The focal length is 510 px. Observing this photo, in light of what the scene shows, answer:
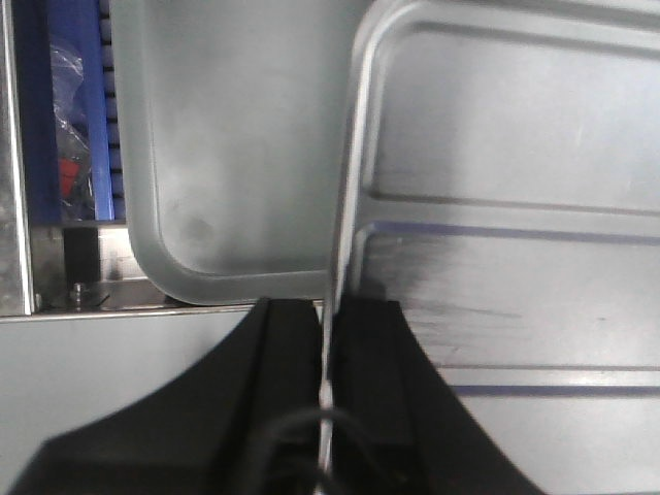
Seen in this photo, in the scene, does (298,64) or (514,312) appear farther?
(298,64)

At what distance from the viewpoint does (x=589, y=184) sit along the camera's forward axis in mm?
132

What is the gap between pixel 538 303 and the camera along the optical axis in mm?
139

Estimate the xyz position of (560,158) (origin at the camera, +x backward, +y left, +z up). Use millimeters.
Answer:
(-127, -60, 17)

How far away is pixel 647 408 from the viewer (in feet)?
0.514

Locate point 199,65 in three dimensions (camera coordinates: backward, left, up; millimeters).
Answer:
(-247, 57, 77)

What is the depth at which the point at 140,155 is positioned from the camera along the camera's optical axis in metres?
0.249

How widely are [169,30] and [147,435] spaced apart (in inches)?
8.76

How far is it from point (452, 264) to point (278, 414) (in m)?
0.069

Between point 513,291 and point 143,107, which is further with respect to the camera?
point 143,107

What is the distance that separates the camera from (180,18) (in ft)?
0.802

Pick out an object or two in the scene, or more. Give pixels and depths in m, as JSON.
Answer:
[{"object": "grey tray", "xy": [238, 133], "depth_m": 0.253}, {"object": "silver tray", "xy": [517, 156], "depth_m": 0.124}]

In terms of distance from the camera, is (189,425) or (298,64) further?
(298,64)

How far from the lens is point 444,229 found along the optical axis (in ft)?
0.422

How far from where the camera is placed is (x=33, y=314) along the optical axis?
0.261 m

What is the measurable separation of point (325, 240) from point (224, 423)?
0.197 meters

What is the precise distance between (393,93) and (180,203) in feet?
0.532

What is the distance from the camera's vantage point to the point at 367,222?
126 mm
